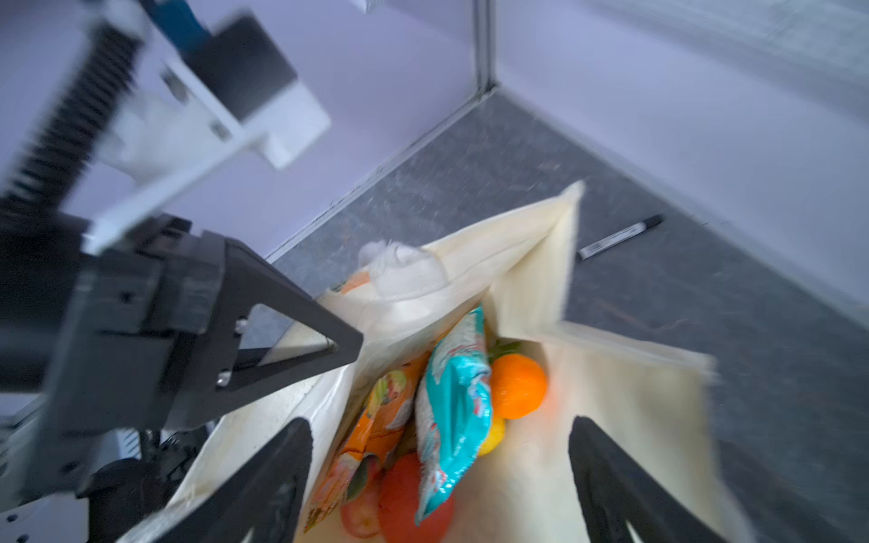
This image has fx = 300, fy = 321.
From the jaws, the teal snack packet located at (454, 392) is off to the right as seen in the photo.
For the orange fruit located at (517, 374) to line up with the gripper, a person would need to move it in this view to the left.
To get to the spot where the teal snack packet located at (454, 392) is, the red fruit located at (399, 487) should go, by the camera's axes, 49 mm to the right, 93 mm up and 26 mm back.
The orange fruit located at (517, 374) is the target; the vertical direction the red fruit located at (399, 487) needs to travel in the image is up.
